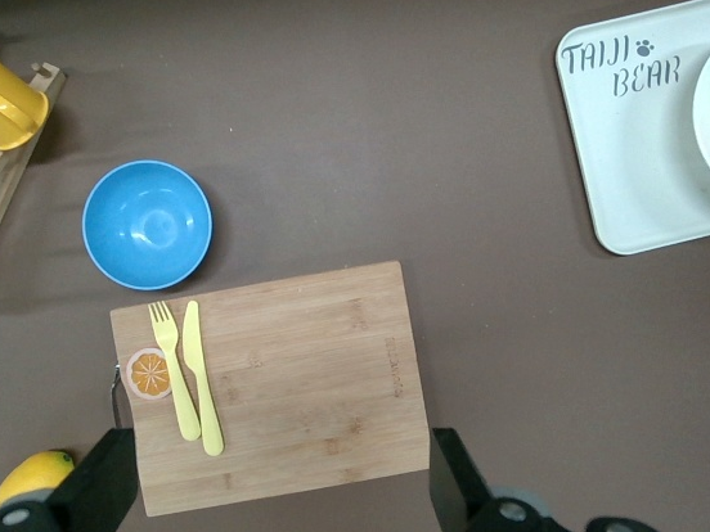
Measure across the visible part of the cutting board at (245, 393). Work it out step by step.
True size ≈ 32.5 cm
Edges: (131, 413), (417, 364)
Size in the image = sqrt((417 - 131)^2 + (413 - 364)^2) = 290 px
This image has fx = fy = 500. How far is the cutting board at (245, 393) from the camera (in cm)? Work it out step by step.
Distance = focal length * true size / size in the image = 500 * 32.5 / 290 = 56.0 cm
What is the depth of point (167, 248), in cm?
55.4
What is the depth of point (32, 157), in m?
0.566
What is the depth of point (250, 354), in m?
0.555
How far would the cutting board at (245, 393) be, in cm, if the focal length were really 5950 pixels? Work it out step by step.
Distance = focal length * true size / size in the image = 5950 * 32.5 / 290 = 666.8 cm
